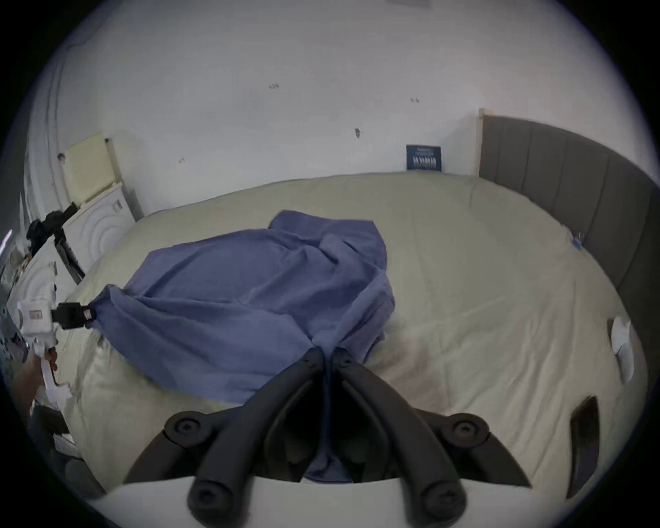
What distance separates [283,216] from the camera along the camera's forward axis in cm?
38.3

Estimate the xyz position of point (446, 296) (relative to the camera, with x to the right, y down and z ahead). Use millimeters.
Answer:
(156, 42, 230)

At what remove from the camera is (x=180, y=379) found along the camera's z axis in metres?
0.159

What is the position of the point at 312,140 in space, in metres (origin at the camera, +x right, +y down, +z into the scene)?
(-0.079, -0.567, 0.775)

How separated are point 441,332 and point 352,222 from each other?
0.260 meters

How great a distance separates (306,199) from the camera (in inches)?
23.07

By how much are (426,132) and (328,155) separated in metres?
0.480

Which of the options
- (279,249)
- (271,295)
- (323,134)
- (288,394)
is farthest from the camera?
(323,134)

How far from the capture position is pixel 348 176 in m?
0.778

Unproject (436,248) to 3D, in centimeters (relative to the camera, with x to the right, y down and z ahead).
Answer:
(18.6, -2.8, 30.8)

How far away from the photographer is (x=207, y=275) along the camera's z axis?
0.299 metres

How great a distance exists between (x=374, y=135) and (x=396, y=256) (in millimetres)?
719

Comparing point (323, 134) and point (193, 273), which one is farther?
point (323, 134)

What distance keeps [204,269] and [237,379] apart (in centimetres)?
23.3

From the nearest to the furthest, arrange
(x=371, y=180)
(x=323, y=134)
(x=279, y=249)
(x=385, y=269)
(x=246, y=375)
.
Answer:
(x=246, y=375), (x=385, y=269), (x=279, y=249), (x=371, y=180), (x=323, y=134)

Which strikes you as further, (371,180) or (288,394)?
(371,180)

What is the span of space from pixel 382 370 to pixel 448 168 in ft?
3.282

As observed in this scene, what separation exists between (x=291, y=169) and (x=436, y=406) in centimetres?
98.4

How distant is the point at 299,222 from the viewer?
37.3cm

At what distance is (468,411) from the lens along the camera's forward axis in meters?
0.120

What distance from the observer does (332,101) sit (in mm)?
658

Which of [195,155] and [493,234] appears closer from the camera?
[493,234]

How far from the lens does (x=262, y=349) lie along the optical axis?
18.2 cm
